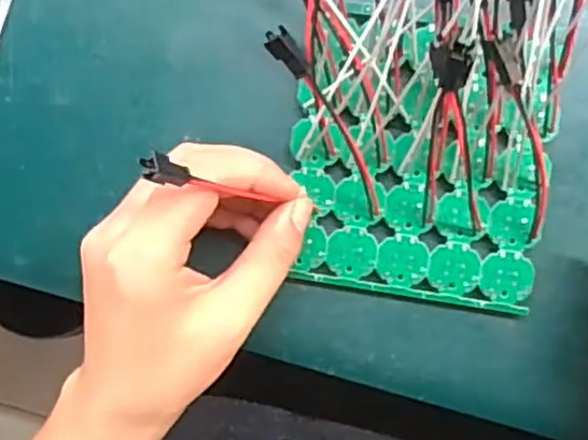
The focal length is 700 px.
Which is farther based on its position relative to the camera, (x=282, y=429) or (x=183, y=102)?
(x=282, y=429)

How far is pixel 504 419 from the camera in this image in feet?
1.01

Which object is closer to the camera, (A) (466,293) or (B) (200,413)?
(A) (466,293)

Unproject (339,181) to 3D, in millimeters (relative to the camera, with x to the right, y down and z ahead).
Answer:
(20, -17, 300)

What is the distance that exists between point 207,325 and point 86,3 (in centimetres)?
15.9

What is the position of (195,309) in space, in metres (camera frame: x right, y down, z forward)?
(-0.036, 0.033, 0.256)

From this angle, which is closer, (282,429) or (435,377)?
(435,377)

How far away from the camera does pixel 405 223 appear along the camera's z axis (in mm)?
298

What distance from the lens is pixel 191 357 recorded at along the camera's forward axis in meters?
0.26

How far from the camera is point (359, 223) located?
29.9cm

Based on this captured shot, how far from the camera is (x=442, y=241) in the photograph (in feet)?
0.98

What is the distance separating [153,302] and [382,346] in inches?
4.42

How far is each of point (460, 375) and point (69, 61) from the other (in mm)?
225

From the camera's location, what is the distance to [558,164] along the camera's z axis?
0.983ft

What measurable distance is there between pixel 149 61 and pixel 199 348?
0.434 ft

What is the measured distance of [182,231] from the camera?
245mm

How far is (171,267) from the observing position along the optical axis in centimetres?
24.5

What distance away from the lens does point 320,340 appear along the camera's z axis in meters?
0.31

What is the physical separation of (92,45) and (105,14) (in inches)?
0.60

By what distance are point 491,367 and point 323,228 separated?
0.10m

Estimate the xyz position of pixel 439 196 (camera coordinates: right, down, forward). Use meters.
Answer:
(0.062, -0.010, 0.297)
